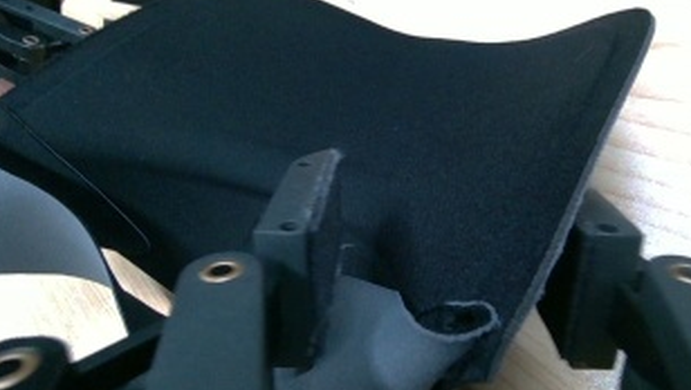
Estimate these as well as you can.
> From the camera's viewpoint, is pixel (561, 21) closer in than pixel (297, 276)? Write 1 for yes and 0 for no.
0
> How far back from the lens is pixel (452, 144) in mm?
134 mm
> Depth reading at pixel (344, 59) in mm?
176 mm
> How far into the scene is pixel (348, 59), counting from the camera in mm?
175 mm
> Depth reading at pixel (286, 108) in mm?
170 mm
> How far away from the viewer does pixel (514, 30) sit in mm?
181 mm
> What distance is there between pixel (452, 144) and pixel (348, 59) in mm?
62 mm
